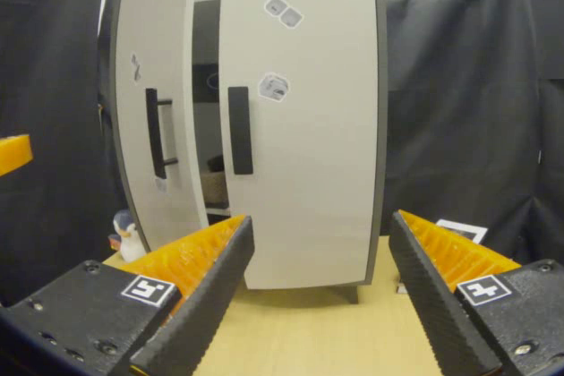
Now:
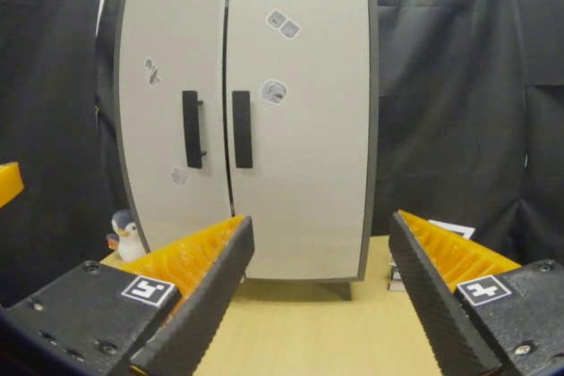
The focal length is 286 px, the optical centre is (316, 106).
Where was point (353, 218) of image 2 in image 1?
[360, 218]
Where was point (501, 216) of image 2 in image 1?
[513, 215]
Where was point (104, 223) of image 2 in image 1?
[106, 224]
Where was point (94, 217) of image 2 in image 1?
[96, 217]
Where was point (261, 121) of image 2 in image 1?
[261, 119]
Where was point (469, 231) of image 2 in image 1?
[481, 231]
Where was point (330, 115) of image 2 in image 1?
[335, 111]
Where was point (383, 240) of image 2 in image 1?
[385, 240]
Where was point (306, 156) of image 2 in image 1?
[310, 154]
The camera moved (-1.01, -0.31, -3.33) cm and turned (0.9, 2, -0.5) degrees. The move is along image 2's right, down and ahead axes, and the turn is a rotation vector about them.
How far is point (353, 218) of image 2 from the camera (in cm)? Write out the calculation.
Match in image 1: (360, 218)
Lens distortion: too large to triangulate
Estimated depth: about 51.0 cm
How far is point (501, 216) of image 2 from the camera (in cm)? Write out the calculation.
Match in image 1: (513, 215)
Lens distortion: too large to triangulate
Estimated depth: about 102.2 cm
